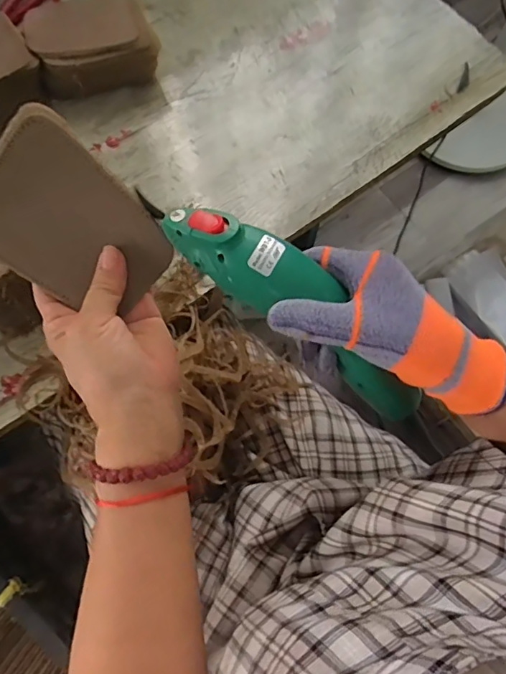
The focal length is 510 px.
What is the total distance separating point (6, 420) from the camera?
0.47 metres

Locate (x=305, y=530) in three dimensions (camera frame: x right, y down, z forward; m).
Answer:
(0.043, 0.159, 0.414)

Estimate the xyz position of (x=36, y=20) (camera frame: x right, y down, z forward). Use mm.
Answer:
(-238, -350, 565)

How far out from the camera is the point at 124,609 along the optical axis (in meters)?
0.28

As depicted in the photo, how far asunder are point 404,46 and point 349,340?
52.9 cm

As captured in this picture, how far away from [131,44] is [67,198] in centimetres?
34.5

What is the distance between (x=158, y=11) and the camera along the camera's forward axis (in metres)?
0.66

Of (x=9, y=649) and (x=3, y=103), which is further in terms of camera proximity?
(x=9, y=649)

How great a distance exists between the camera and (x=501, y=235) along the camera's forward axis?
0.92 meters

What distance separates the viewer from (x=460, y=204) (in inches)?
46.12

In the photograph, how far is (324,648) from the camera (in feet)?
0.68

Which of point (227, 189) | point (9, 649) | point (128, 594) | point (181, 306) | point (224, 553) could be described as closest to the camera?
point (128, 594)

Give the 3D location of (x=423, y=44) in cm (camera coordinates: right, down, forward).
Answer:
(21.8, -37.5, 63.9)

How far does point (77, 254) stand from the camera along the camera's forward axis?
0.33 meters

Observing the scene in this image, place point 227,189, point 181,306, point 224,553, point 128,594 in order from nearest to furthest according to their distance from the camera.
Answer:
1. point 128,594
2. point 224,553
3. point 181,306
4. point 227,189

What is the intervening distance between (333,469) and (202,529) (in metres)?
0.13

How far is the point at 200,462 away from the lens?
16.70 inches

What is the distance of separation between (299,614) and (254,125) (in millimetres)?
515

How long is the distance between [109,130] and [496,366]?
0.49 metres

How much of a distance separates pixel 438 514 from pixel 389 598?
0.170ft

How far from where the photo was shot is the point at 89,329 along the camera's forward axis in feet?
1.01

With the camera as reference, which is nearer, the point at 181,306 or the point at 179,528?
the point at 179,528
